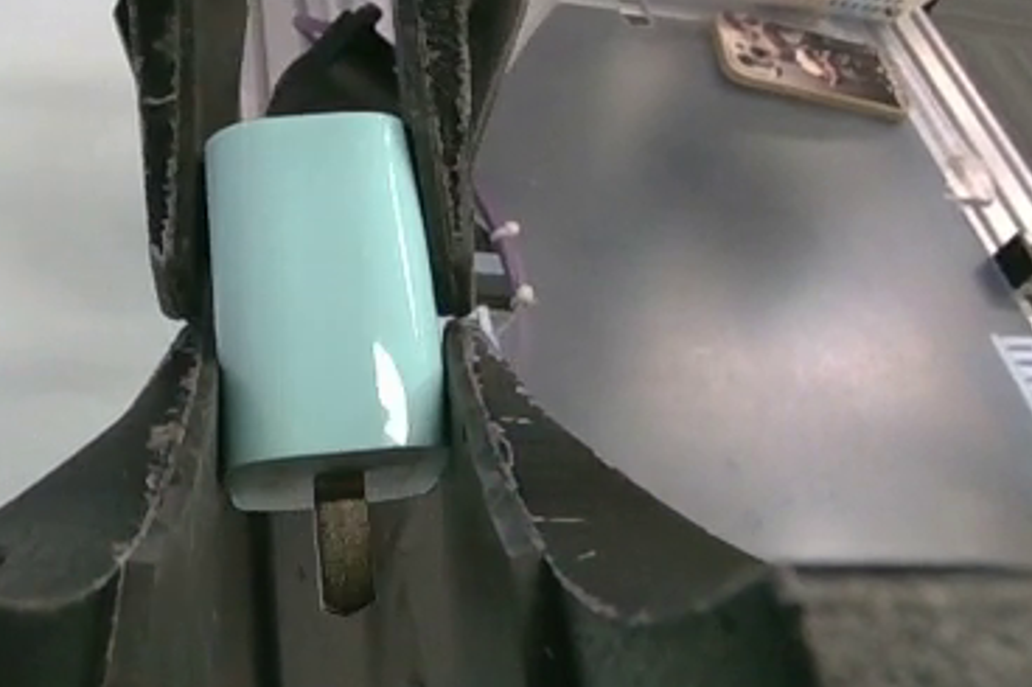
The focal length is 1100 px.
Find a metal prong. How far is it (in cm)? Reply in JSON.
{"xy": [349, 556], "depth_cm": 13.0}
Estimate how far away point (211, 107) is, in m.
0.148
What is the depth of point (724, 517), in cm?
54.8
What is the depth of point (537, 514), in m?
0.086
